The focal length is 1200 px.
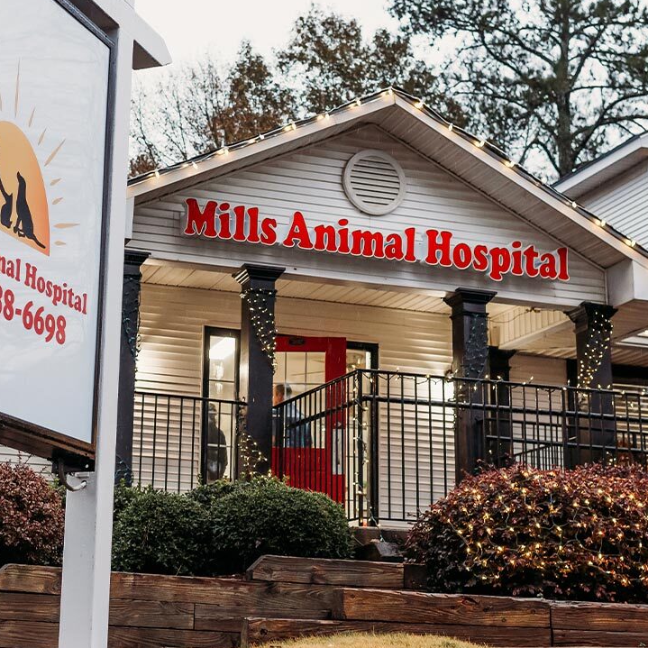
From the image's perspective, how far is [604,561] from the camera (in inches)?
354

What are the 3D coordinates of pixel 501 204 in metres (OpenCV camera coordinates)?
(2.08, -1.40, 14.17)

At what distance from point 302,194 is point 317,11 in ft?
57.0

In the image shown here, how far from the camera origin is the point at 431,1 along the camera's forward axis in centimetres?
3042

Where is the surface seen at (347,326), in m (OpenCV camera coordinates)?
(0.30, 0.03, 15.75)

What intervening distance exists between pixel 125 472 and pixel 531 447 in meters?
6.25

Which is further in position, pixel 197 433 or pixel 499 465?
pixel 197 433

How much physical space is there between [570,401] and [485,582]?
8.08m

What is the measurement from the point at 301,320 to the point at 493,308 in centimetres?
256

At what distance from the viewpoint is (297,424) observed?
12575 millimetres

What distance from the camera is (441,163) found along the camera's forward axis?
1402cm

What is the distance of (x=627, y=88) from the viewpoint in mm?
29151

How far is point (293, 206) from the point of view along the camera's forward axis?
13264mm

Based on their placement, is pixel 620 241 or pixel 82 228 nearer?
pixel 82 228

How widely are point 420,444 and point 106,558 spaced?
10312 millimetres

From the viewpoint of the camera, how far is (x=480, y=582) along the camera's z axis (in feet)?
29.0

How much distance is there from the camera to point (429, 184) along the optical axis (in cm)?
1393

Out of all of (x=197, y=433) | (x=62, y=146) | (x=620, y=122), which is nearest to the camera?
(x=62, y=146)

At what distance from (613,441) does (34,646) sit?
7618 millimetres

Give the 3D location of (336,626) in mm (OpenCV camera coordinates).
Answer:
(77, 1876, 7509)

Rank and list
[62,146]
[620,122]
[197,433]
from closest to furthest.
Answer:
1. [62,146]
2. [197,433]
3. [620,122]

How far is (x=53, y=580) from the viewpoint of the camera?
26.0 feet

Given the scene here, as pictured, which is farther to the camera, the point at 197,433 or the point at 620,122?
the point at 620,122
